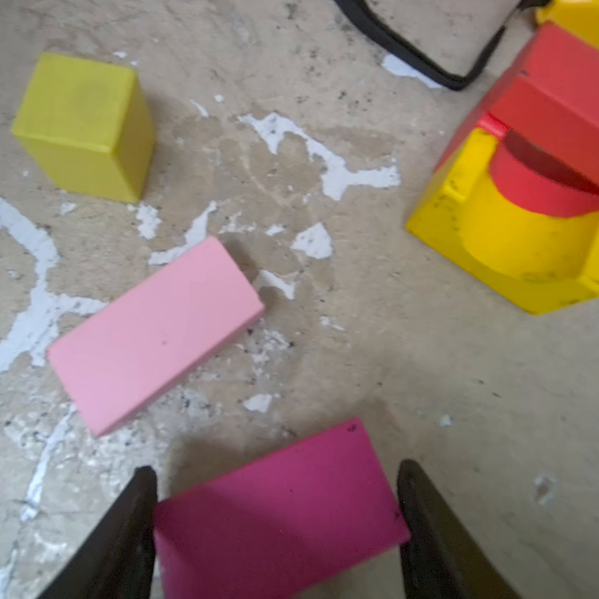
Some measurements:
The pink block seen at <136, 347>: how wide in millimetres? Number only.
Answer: 30
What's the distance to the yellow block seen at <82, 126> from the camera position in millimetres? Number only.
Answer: 102
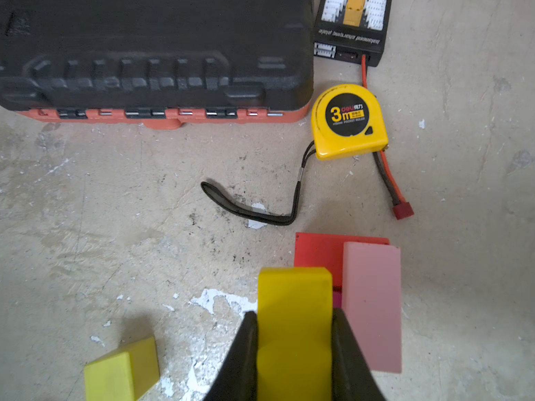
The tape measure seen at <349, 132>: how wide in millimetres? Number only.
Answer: 56
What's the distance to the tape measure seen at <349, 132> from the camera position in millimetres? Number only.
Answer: 184
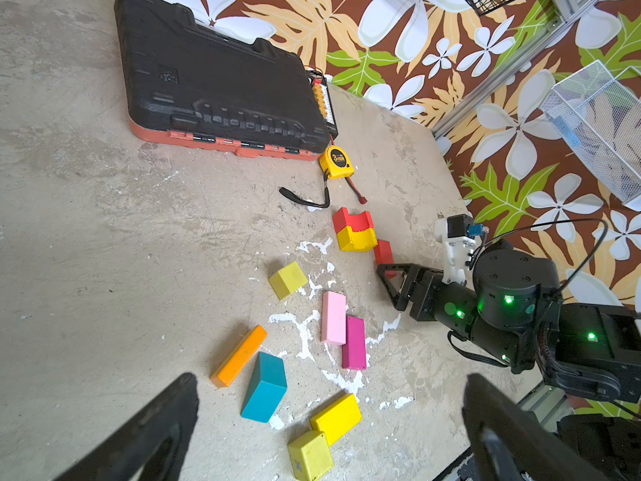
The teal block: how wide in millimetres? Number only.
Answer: 36
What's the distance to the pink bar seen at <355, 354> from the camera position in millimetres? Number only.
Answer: 346
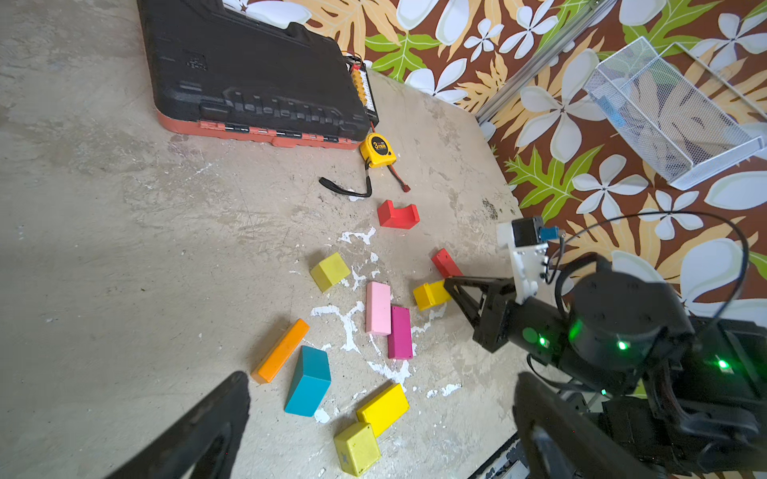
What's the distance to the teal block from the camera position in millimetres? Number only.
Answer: 255
